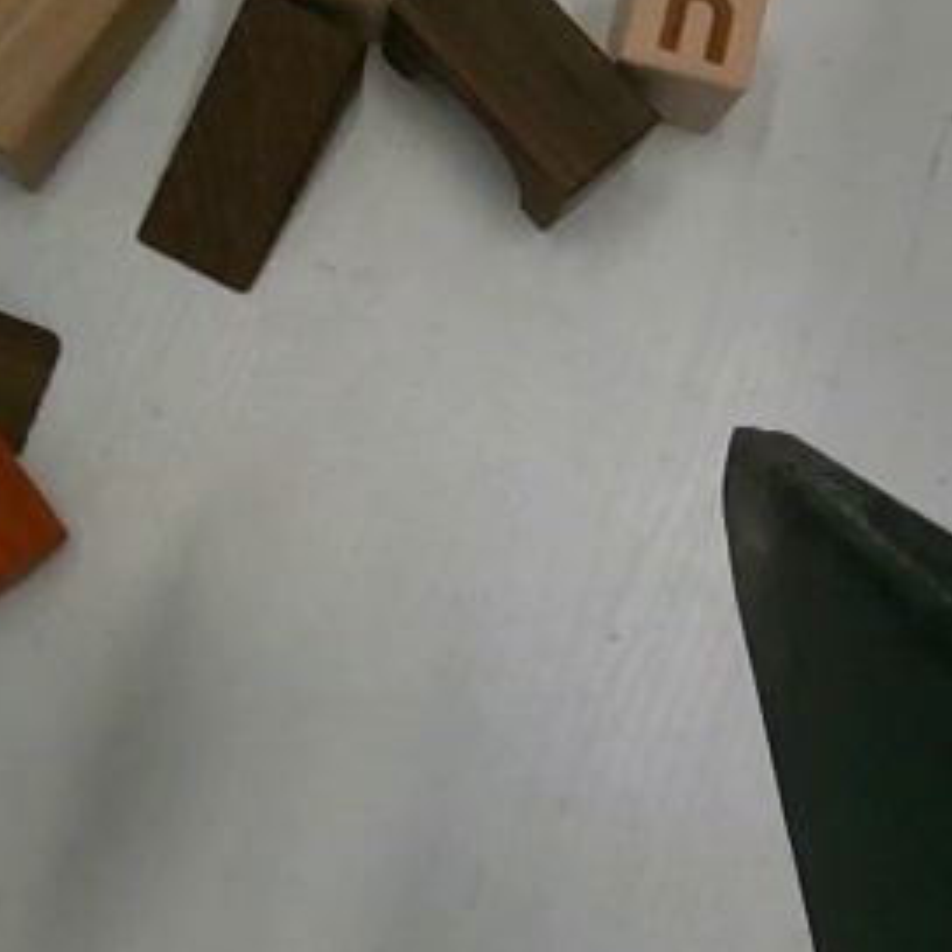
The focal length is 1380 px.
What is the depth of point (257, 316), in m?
0.318
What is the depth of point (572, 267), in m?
0.326
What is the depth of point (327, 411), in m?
0.315
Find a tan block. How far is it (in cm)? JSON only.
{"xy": [687, 15], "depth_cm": 30.9}
